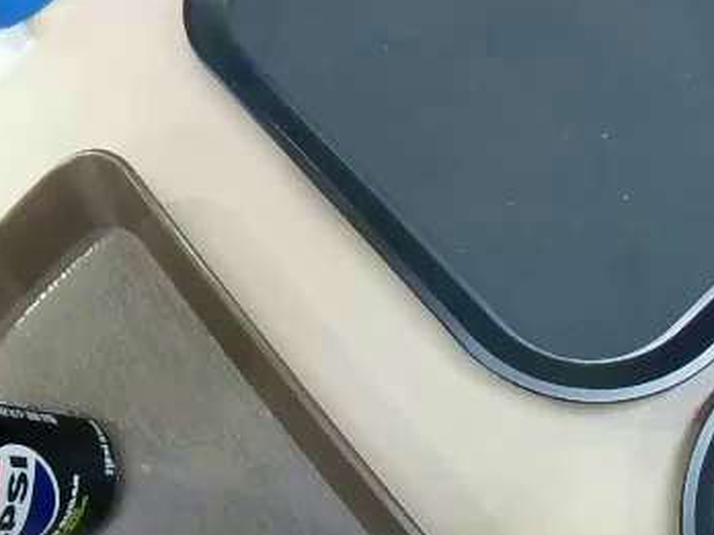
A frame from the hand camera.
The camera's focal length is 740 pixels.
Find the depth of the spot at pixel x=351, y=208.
Depth: 26.1 cm.
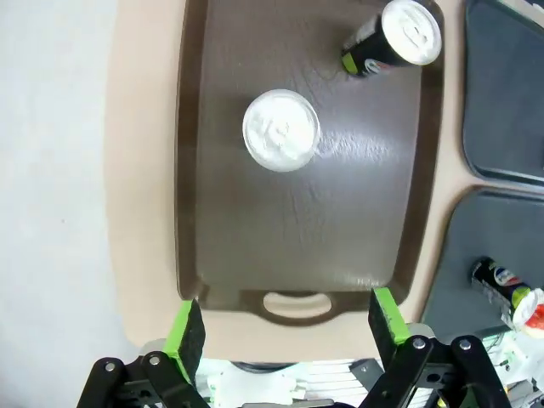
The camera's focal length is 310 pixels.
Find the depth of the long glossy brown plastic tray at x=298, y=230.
Depth: 35.1 cm.
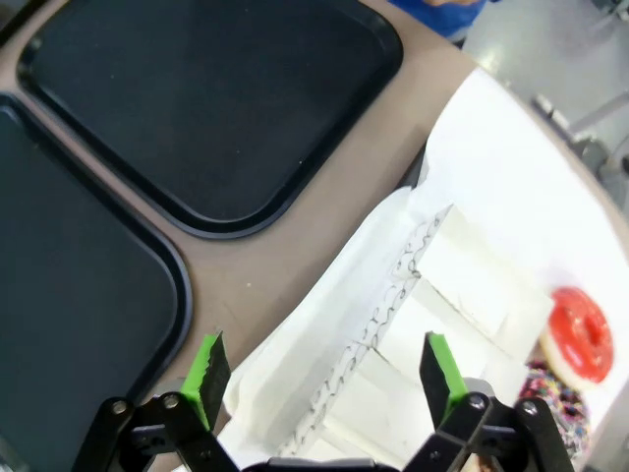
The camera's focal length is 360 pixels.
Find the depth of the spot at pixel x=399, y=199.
Depth: 25.3 cm.
